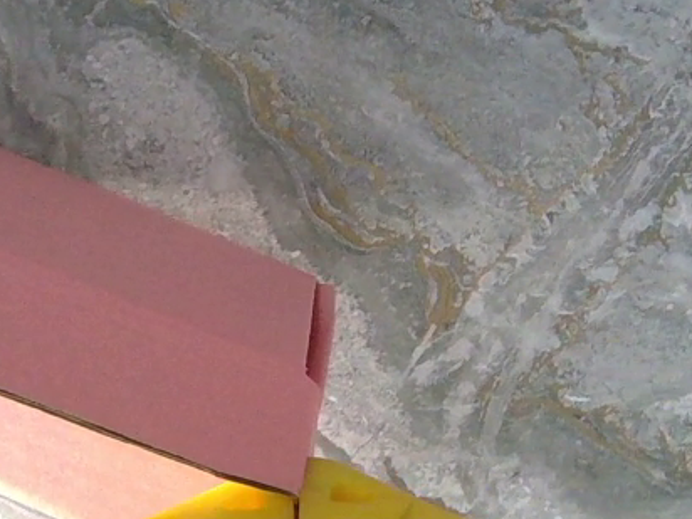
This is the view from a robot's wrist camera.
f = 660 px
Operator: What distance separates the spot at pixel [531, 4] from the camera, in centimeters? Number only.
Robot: 23.8
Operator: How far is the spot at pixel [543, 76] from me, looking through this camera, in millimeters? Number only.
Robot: 242
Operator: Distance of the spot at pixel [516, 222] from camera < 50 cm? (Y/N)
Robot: Y
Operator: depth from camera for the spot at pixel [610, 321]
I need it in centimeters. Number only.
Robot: 25.9
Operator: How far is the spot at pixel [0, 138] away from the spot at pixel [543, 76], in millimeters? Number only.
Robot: 199
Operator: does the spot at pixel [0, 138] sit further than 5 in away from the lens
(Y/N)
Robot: Y
